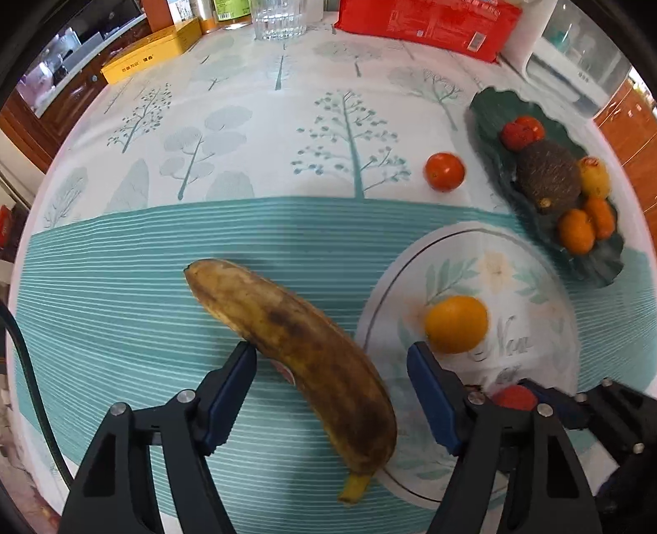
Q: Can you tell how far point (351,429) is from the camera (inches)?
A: 3.6 inches
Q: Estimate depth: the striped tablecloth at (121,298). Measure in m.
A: 0.134 metres
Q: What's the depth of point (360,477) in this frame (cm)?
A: 9.4 centimetres
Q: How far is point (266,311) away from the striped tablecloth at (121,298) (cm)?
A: 12.1 centimetres
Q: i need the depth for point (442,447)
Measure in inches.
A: 4.4 inches
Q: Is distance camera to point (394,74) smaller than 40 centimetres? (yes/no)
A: Yes
